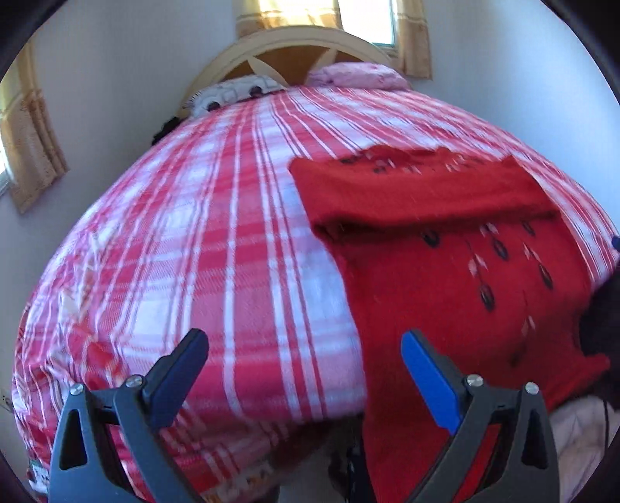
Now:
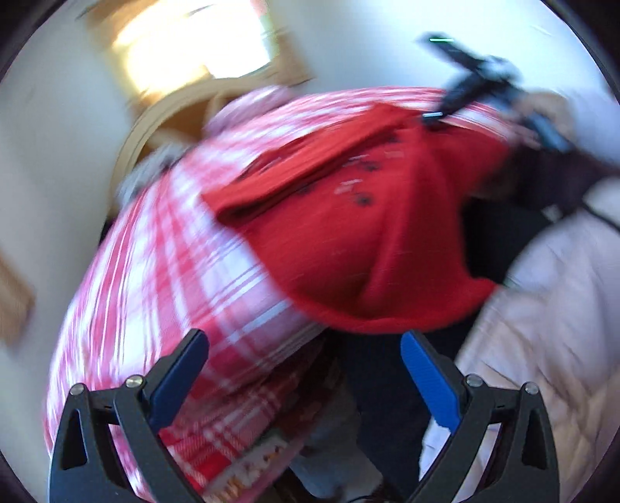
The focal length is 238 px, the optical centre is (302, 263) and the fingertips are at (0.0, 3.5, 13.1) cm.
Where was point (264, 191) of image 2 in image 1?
[385, 218]
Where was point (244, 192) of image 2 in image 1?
[361, 202]
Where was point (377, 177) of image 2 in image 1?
[505, 271]
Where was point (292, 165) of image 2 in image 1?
[418, 194]
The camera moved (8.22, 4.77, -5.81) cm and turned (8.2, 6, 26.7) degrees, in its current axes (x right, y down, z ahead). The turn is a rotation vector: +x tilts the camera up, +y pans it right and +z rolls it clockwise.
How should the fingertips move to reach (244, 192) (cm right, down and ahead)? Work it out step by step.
In image 1: (361, 202)
Lens distortion: small
Corrected for the turn = (361, 202) rotated by (-8.2, -6, -26.7) degrees = (310, 223)
Shift in x = 310 - 244 = 66 px
Pixels from centre = 310 - 302 = 8 px
Depth = (focal length · move right - pixels from centre · move ahead) / shift = (238 · 8.22 - 8 · (-5.81)) / 66 = (1956.36 - (-46.48)) / 66 = 2002.84 / 66 = 30.3 cm
Right of the camera ≈ -7.7 cm
Down from the camera ≈ -9.6 cm
From the fingertips = (right, down, depth) - fingertips = (-7.7, -9.6, 30.3) - (0.0, 3.5, 13.1) = (-7.7, -13.1, 17.2) cm
Between the fingers? no
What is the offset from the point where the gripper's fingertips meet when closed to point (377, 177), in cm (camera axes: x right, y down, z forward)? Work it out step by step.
In image 1: (505, 271)
Lens distortion: too large to triangulate
Estimated depth ≈ 25.0 cm
Right of the camera ≈ 8.6 cm
Down from the camera ≈ -9.9 cm
From the fingertips = (right, down, depth) - fingertips = (8.6, -9.9, 25.0) - (0.0, 3.5, 13.1) = (8.6, -13.4, 11.9) cm
Between the fingers? no
